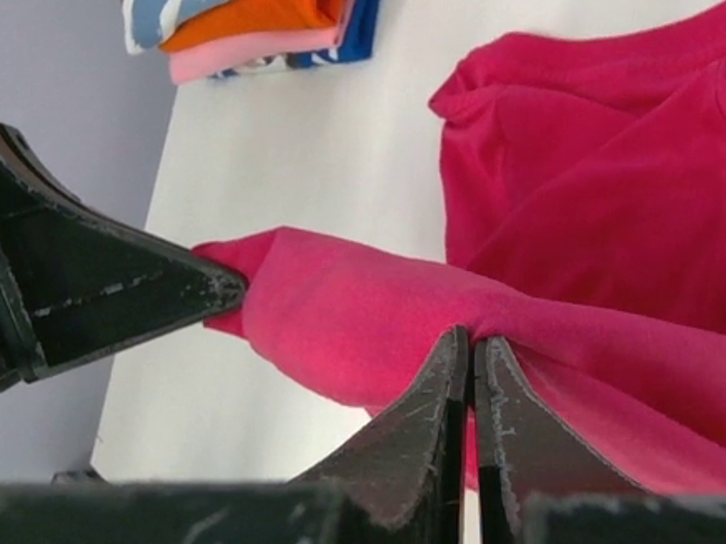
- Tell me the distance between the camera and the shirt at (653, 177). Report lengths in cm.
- That's 31.4cm.
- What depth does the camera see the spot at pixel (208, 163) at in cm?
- Somewhere near 67.1cm.
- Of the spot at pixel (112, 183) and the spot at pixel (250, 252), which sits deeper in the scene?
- My answer is the spot at pixel (112, 183).
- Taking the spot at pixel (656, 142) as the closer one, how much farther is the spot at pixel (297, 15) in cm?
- Roughly 17.9cm.
